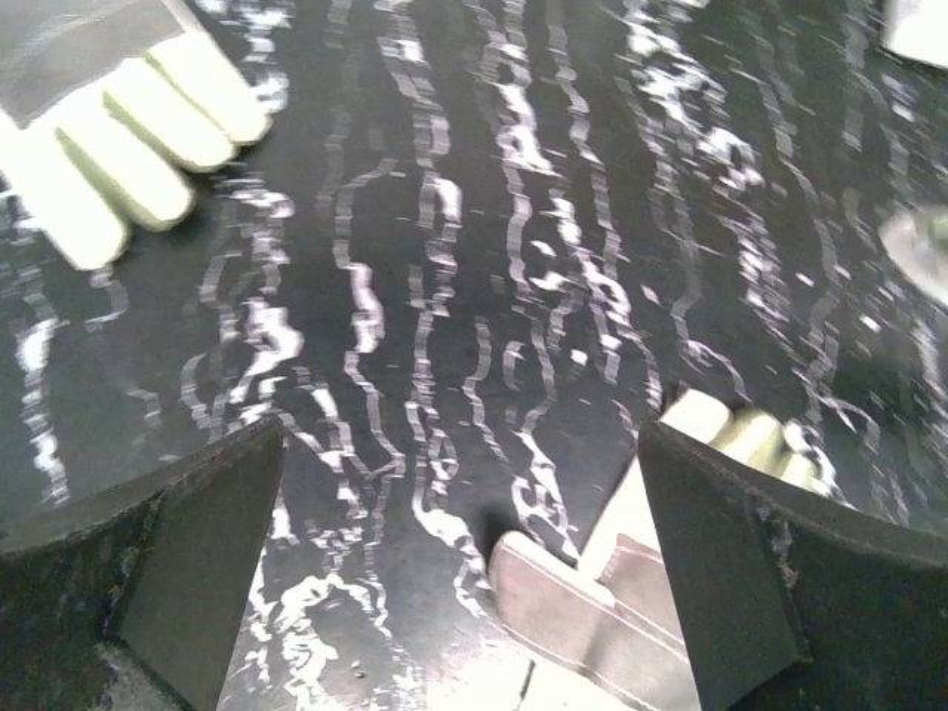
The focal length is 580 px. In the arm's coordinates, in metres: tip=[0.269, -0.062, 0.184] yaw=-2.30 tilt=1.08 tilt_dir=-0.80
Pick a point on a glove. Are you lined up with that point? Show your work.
Glove: pixel (120, 95)
Spot straight below the gripper: (422, 458)
Gap right in the image ≈ -0.177 m
Gap up in the image ≈ 0.200 m
Image right, in the arm's axes = (cos(yaw), sin(yaw)) = (cos(-2.30), sin(-2.30)) = (-0.666, -0.746)
Image up, in the arm's axes = (-sin(yaw), cos(yaw)) = (0.746, -0.666)
Move = gap right · image right + gap up · image up = -0.177 · (-0.666, -0.746) + 0.200 · (0.746, -0.666) = (0.267, -0.001) m
New position = tip + move = (0.269, -0.062) + (0.267, -0.001) = (0.536, -0.063) m
Distance to move = √(0.267² + (-0.001)²) = 0.267 m
Lined up (within 0.02 m)? 0.267 ≥ 0.02, so no
